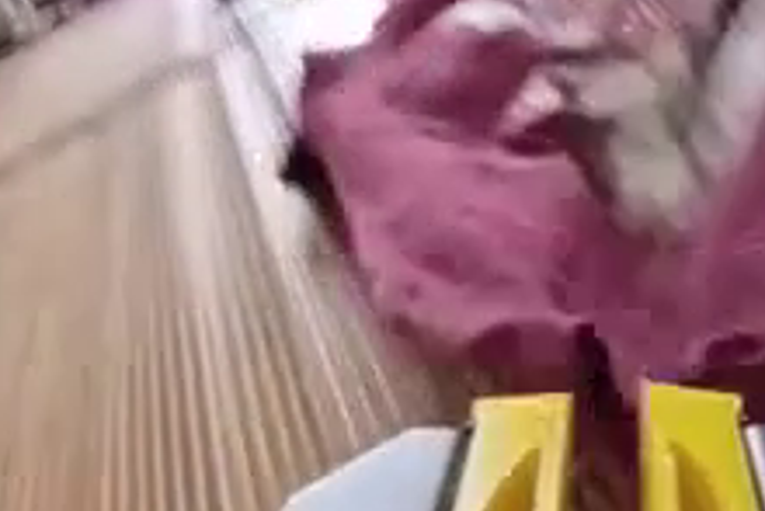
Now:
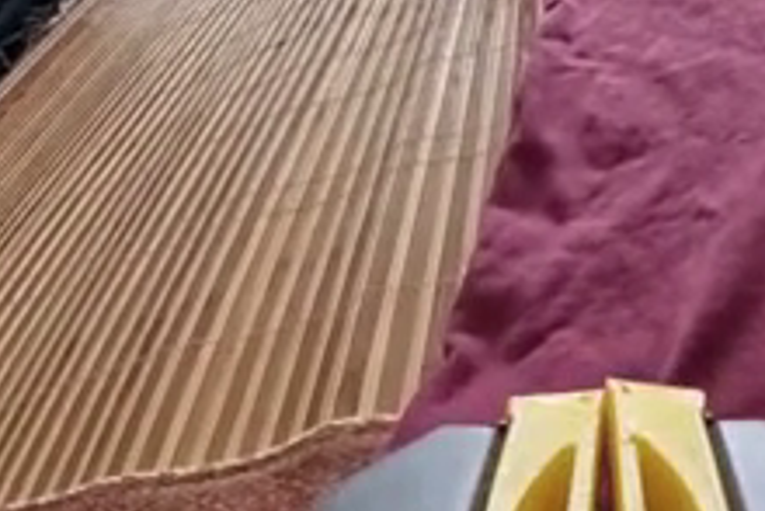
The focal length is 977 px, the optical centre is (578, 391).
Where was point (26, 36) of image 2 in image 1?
out of view
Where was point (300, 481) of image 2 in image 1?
out of view
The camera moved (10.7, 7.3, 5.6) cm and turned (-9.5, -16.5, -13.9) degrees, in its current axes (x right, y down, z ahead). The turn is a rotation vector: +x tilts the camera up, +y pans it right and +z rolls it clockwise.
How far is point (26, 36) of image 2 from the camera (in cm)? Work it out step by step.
Same point in image 1: out of view, so can't triangulate
Depth by eye ≈ 97.8 cm
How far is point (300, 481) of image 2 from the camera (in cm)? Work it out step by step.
Same point in image 1: out of view, so can't triangulate
Depth by eye ≈ 27.9 cm
